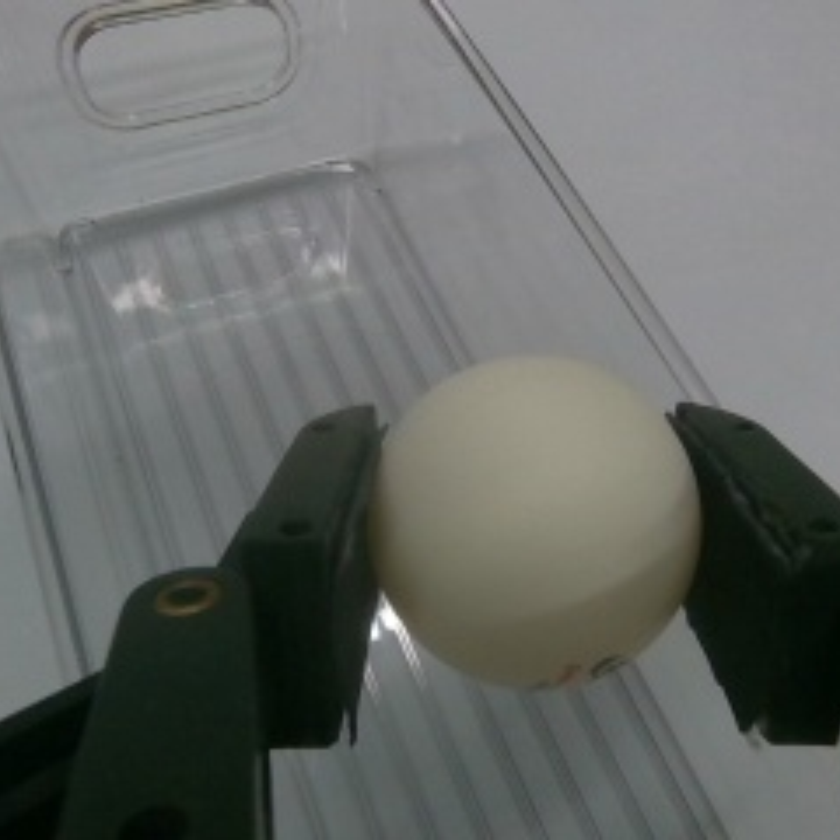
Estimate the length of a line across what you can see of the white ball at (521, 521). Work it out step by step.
Physical size ≈ 3.7 cm
Edge pixels: (372, 521), (698, 521)
Size in pixels = 698 - 372 = 326 px
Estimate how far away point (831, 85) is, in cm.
27.9
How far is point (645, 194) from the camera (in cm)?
24.4
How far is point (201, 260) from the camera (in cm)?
21.0
